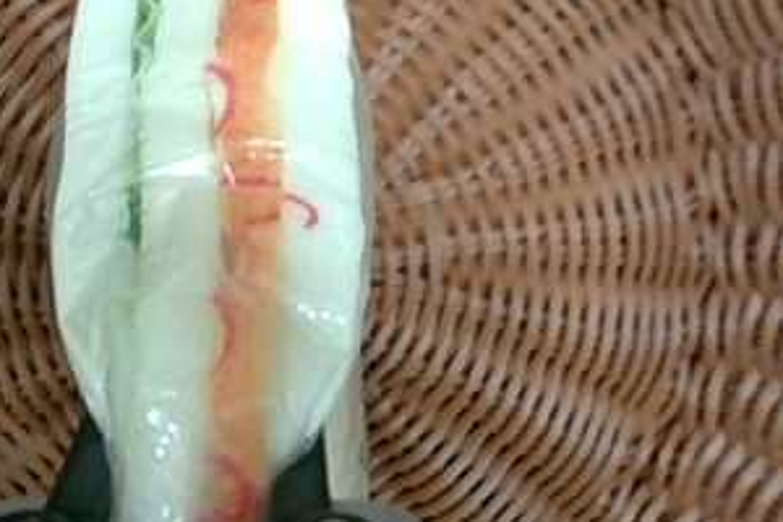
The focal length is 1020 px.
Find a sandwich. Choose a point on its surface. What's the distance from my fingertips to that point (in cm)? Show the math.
Where the fingertips would meet: pixel (208, 458), depth ≈ 16.3 cm
Sandwich: pixel (215, 277), depth ≈ 14.3 cm
Forward = object depth - fingertip depth = 14.3 - 16.3 = -2.0 cm
Right of the fingertips ≈ 0.3 cm
Down from the fingertips ≈ -3.2 cm
Total distance = √(forward² + right² + down²) = √((-2.0)² + 0.3² + (-3.2)²) = 3.8 cm
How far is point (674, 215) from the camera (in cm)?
23.9
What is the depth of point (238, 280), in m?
0.143
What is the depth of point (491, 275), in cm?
23.7
